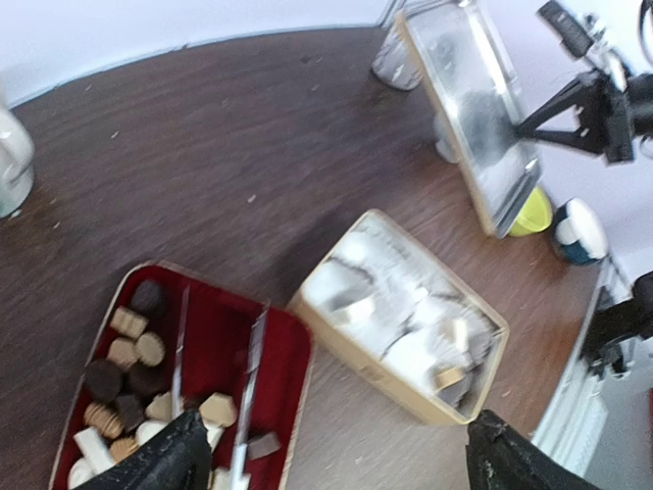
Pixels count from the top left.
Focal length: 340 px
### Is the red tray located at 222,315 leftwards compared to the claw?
Yes.

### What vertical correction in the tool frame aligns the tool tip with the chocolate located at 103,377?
Down by 74 mm.

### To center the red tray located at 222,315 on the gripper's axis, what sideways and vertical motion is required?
Left by 97 mm, then down by 74 mm.

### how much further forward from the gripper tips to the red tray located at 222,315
166 mm.

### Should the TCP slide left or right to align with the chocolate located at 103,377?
Left.

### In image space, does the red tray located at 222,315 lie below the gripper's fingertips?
No.

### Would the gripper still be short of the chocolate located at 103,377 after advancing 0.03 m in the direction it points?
Yes.

